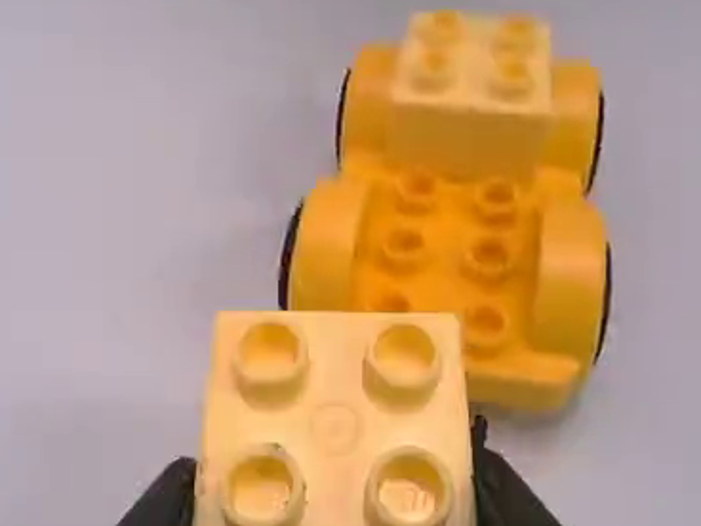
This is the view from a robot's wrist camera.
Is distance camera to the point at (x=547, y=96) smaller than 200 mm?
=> yes
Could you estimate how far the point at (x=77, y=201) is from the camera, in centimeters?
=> approx. 19.0 cm
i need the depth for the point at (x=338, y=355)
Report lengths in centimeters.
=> approx. 9.7 cm
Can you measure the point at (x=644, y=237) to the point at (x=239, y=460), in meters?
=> approx. 0.127 m
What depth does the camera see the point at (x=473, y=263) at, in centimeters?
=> approx. 13.9 cm
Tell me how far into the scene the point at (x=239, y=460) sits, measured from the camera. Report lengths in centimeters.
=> approx. 8.6 cm
